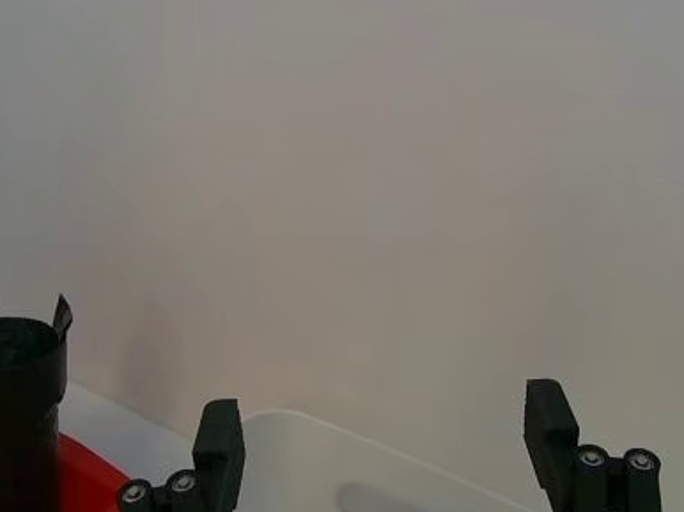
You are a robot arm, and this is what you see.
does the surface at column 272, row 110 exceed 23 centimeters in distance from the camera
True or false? True
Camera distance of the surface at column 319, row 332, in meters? Around 0.420 meters
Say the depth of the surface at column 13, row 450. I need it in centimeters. Around 34.3 centimeters
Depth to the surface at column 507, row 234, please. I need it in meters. Around 0.343 meters
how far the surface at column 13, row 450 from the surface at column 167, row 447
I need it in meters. Around 0.169 meters
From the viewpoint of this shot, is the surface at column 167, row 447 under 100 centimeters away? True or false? True
